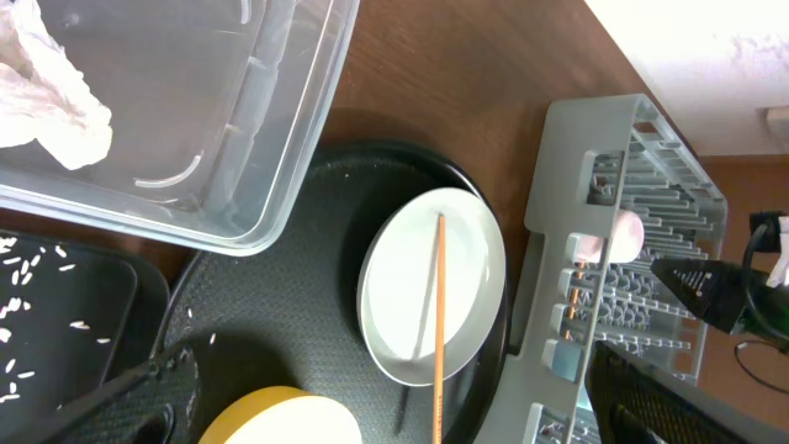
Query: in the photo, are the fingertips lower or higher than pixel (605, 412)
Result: Higher
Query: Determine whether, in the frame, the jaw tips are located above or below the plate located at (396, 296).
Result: Below
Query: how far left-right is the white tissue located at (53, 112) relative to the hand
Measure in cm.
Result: Left by 14.1 centimetres
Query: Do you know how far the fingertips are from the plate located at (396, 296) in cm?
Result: Around 27.2 centimetres
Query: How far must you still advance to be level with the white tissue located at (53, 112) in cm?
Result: Around 9.6 centimetres
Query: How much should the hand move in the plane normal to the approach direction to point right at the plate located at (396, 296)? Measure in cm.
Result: Right by 0.1 centimetres / down by 14.8 centimetres
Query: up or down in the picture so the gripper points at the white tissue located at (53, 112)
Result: Up
